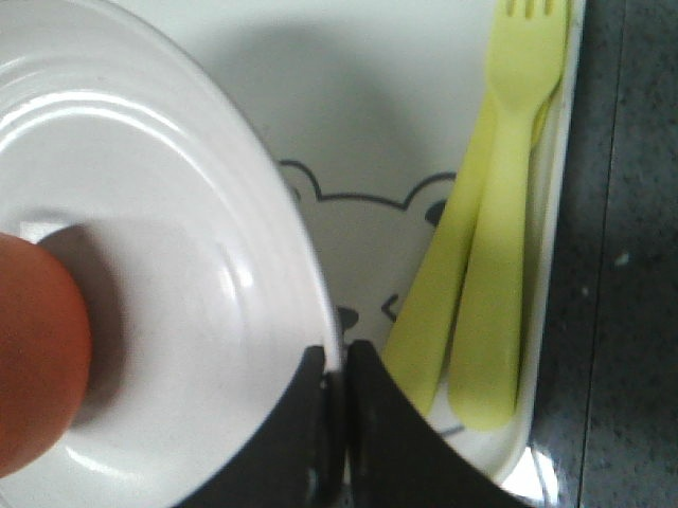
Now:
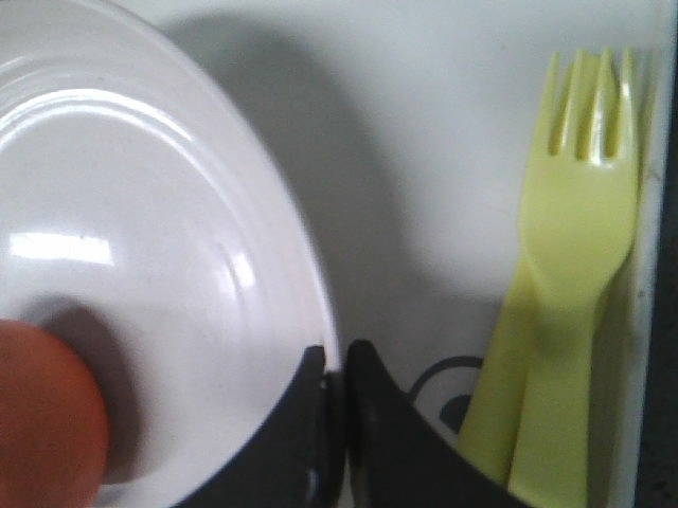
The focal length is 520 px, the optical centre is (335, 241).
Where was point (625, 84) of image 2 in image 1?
out of view
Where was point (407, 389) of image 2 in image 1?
[401, 200]
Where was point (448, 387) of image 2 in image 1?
[431, 195]
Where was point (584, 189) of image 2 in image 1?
[530, 39]
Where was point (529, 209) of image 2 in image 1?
[492, 56]
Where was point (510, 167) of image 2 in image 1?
[480, 33]
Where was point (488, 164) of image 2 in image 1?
[464, 32]
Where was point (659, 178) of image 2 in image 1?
[579, 25]
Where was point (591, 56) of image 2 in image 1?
out of view
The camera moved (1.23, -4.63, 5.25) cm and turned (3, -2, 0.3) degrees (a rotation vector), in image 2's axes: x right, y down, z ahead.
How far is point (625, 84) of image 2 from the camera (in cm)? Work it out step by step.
Match in image 1: out of view, so can't triangulate
Depth by eye: about 12.2 cm
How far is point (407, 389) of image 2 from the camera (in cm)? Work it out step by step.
Match in image 1: (401, 200)
Lens distortion: small
With the camera's turn undone = (401, 200) rotated by (-3, 2, -0.3) degrees = (419, 227)
Shift in y = 227 - 389 = -162 px
Pixels from centre = 227 - 241 = -14 px
Depth = (focal length * move down - pixels from centre * move ahead) / shift = (520 * (-4.63) - (-14) * 5.25) / (-162) = (-2407.6 - (-73.5)) / (-162) = -2334.1 / (-162) = 14.4 cm
